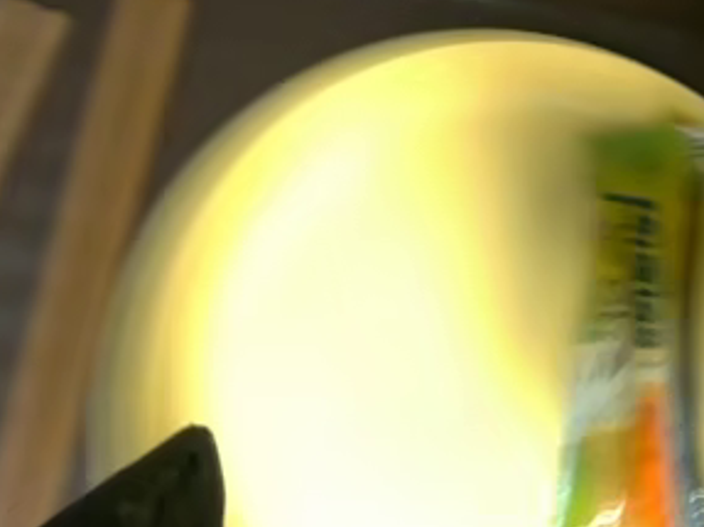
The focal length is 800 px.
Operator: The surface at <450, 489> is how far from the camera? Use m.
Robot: Approx. 0.209 m
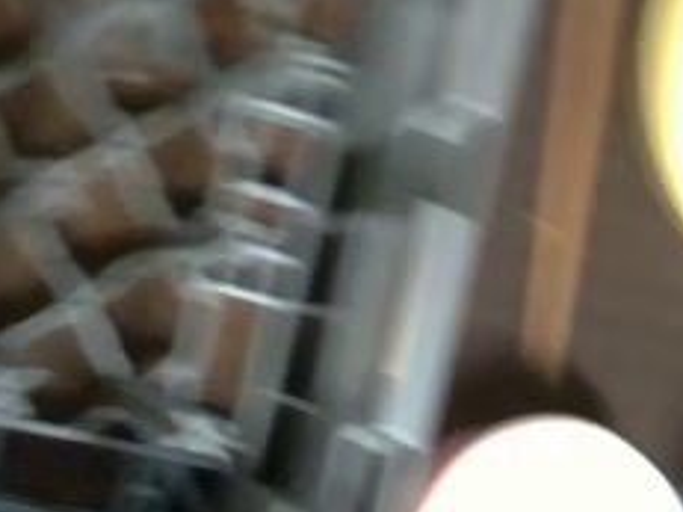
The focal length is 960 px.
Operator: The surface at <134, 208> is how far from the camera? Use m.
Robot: Approx. 0.325 m
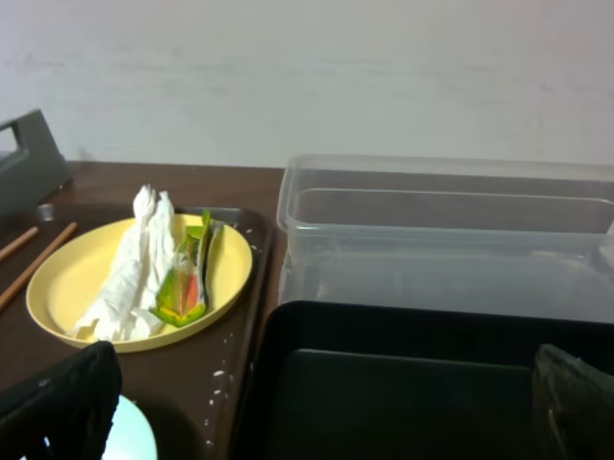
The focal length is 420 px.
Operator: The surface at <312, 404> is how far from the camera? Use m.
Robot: Approx. 0.272 m
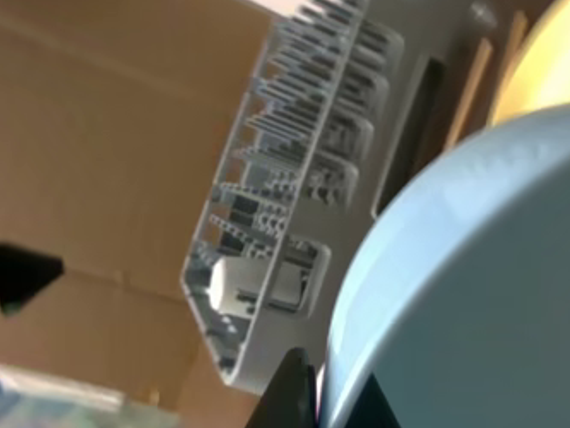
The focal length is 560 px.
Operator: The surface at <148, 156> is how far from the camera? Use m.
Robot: Approx. 1.077 m
